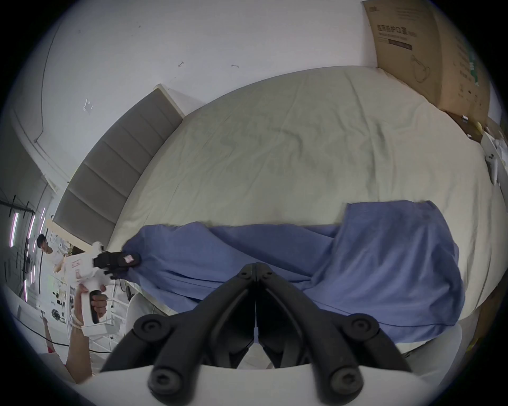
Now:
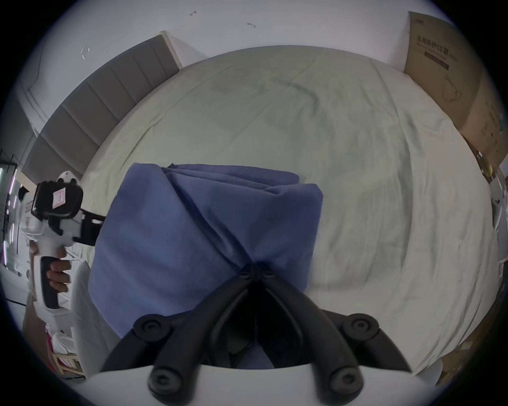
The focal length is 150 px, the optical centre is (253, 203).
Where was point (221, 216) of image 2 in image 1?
[252, 240]
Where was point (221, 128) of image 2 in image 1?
[239, 181]
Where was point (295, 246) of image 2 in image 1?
[297, 249]
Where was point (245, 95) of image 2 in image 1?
[249, 147]
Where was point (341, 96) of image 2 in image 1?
[320, 130]
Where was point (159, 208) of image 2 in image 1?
[211, 242]
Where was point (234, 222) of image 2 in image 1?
[260, 242]
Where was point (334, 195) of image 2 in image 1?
[317, 214]
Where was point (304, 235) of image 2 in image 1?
[302, 242]
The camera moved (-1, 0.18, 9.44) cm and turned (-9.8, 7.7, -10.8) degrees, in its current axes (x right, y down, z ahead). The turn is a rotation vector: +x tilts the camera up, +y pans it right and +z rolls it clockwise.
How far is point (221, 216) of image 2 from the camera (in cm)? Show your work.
In image 1: (252, 240)
Lens distortion: small
Without the rotation = (252, 240) rotated by (9.8, -7.7, 10.8) degrees = (228, 211)
Disparity in x = 228 - 221 = 7 px, too small to triangulate
Estimated depth: about 13.0 cm
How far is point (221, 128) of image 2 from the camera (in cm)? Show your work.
In image 1: (239, 181)
Lens distortion: too large to triangulate
Estimated depth: about 20.1 cm
